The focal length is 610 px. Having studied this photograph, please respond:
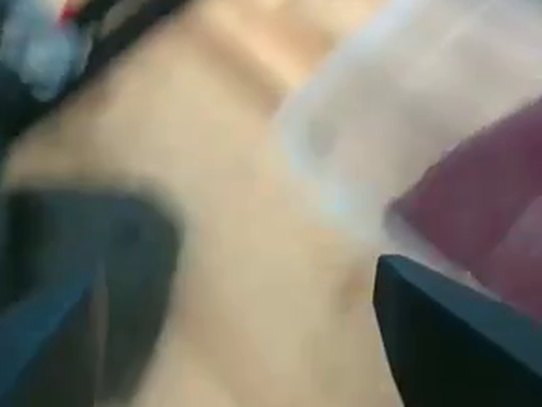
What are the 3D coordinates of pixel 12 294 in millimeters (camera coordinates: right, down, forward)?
(-165, 58, 374)

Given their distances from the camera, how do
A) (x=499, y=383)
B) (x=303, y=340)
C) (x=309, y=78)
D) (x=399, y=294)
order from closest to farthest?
(x=499, y=383)
(x=399, y=294)
(x=303, y=340)
(x=309, y=78)

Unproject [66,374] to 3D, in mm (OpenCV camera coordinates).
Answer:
(-27, 23, 79)

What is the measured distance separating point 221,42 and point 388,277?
1.445 ft

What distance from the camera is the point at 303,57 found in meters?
0.485

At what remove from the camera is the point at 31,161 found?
50.7 cm

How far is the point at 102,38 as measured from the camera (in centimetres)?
52.7

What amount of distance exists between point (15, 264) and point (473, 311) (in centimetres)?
35.8

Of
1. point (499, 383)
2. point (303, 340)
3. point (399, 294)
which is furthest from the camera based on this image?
point (303, 340)

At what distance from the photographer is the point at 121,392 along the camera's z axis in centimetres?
40.0

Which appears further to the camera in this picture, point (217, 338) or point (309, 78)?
point (309, 78)

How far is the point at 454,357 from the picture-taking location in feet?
0.273

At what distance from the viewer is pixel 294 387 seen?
37.8cm

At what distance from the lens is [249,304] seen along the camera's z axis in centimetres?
40.8

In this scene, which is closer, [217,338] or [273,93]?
[217,338]

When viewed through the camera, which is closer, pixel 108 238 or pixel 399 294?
pixel 399 294

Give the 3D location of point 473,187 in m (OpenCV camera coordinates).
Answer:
(0.093, -0.008, 0.297)

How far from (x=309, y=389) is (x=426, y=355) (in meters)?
0.301

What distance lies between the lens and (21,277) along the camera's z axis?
38.3 centimetres

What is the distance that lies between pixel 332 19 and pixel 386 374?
0.910ft

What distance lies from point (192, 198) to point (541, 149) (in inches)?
9.82

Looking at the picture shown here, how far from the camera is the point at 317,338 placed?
15.30 inches

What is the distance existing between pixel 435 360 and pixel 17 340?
0.056 meters
